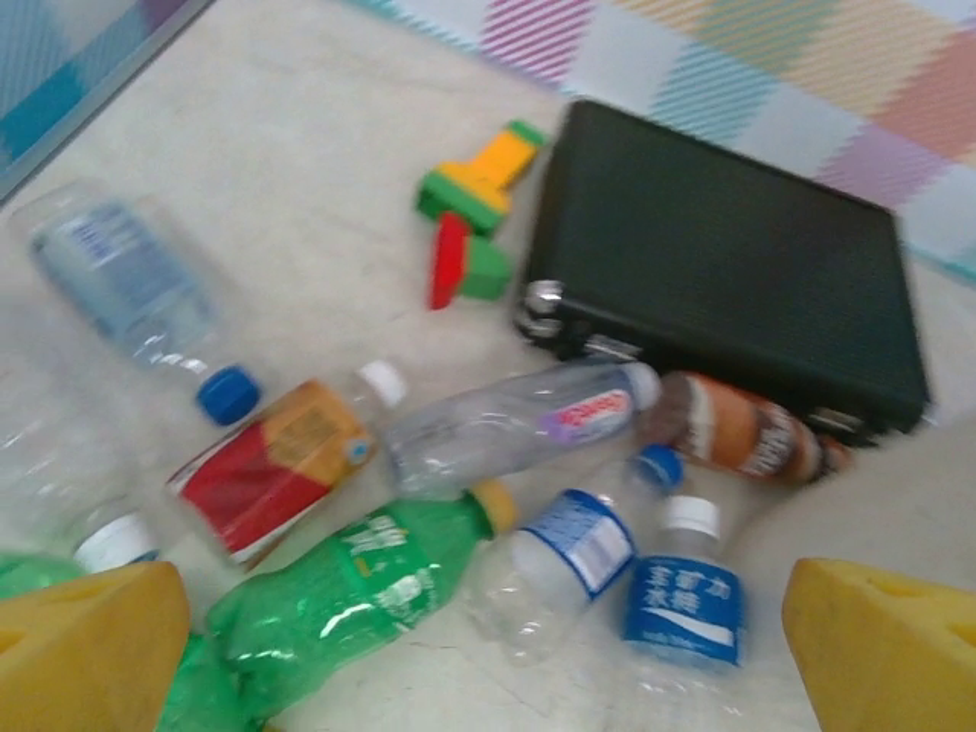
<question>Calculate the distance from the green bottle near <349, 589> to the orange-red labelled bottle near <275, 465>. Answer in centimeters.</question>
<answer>~7.0 cm.</answer>
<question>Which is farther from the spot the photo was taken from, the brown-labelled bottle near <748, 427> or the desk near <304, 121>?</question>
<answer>The desk.</answer>
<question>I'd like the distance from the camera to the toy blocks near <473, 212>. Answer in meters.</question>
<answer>~0.429 m.</answer>
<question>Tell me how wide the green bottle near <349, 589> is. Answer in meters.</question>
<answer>~0.057 m.</answer>
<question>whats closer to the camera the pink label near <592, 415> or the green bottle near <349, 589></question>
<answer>The green bottle.</answer>
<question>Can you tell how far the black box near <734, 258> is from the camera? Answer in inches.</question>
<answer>~16.6 in.</answer>
